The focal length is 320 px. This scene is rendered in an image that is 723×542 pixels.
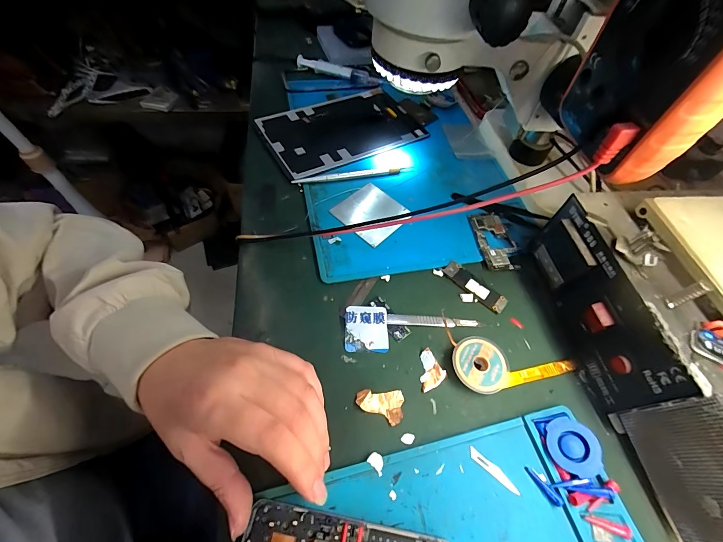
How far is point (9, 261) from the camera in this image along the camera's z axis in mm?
249

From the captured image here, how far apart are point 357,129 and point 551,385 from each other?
35.9 centimetres

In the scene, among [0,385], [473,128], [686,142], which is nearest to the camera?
[686,142]

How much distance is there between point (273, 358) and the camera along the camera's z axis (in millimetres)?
227

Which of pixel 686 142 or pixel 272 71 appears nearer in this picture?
pixel 686 142

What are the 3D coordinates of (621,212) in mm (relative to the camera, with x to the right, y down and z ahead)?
(210, -47, 261)

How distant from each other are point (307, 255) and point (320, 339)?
86 mm

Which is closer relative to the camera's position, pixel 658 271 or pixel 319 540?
pixel 319 540

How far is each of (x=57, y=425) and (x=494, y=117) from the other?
0.57 meters

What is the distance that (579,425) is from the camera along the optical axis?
9.35 inches

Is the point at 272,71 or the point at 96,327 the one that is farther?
the point at 272,71

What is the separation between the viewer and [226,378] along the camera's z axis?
196 mm

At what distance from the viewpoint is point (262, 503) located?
20.3cm

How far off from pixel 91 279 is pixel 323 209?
0.685 ft

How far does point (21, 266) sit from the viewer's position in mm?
255

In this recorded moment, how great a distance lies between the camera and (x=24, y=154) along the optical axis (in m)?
0.80

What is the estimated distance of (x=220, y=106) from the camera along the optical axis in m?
0.80

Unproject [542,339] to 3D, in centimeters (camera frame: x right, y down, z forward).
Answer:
(16.3, 6.2, 29.3)

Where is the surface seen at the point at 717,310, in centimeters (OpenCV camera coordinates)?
(23.9, 2.6, 21.8)

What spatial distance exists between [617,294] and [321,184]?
0.29 m

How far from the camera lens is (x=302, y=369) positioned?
0.23 meters

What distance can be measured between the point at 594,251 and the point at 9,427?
458 millimetres

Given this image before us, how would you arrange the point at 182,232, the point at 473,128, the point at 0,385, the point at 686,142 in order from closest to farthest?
1. the point at 686,142
2. the point at 0,385
3. the point at 473,128
4. the point at 182,232
